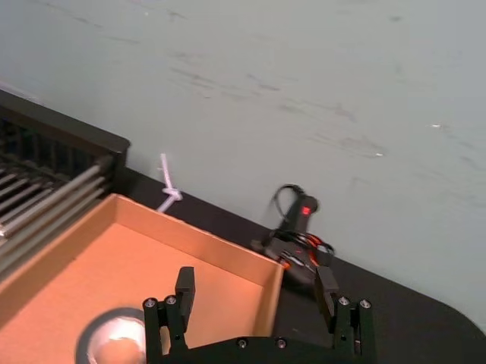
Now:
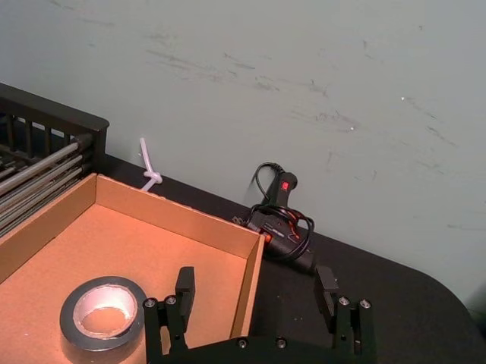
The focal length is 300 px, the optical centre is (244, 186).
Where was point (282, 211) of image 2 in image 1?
[301, 238]
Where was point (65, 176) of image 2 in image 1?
[88, 197]
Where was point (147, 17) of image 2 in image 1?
[172, 36]
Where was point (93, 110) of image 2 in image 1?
[116, 125]
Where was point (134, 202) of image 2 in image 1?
[153, 223]
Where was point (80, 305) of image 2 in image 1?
[96, 338]
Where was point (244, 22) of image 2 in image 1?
[271, 43]
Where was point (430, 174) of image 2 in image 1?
[462, 204]
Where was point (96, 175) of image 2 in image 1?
[116, 196]
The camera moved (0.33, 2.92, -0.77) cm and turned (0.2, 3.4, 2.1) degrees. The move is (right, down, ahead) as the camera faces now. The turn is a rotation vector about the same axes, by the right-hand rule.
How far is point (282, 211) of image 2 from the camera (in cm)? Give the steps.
Match in image 1: (301, 238)
Lens distortion: small
With the camera's turn undone = (301, 238) rotated by (-0.2, -3.4, -2.1) degrees = (285, 237)
Parallax in y = 237 − 211 = 26 px
Pixels from centre = 237 − 186 = 51 px
Depth = (focal length × move down − pixels from centre × move ahead) ÷ parallax = (300 × 2.92 − 51 × (-0.77)) ÷ 26 = (876 − (-39.27)) ÷ 26 = 915.27 ÷ 26 = 35.2 cm
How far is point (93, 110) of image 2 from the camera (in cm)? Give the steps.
Match in image 1: (116, 125)
Lens distortion: small
With the camera's turn undone = (116, 125) rotated by (-0.2, -3.4, -2.1) degrees = (92, 130)
Parallax in y = 130 − 110 = 20 px
Pixels from centre = 130 − 186 = -56 px
Depth = (focal length × move down − pixels from centre × move ahead) ÷ parallax = (300 × 2.92 − (-56) × (-0.77)) ÷ 20 = (876 − 43.12) ÷ 20 = 832.88 ÷ 20 = 41.6 cm
